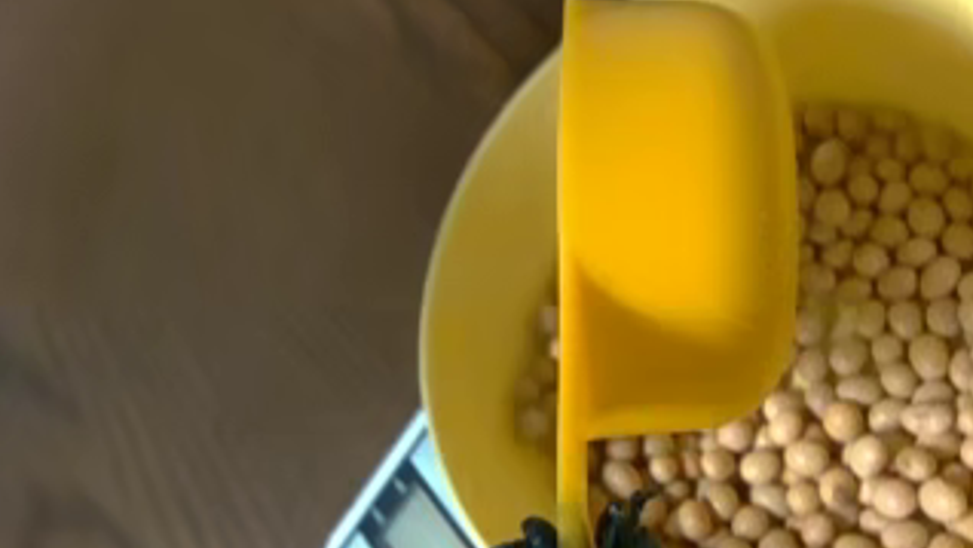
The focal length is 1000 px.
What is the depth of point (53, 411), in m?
0.375
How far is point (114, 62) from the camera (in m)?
0.437
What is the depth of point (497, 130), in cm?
19.7
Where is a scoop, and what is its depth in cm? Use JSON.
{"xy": [674, 130], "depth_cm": 11.8}
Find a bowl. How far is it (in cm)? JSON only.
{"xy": [885, 29], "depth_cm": 17.3}
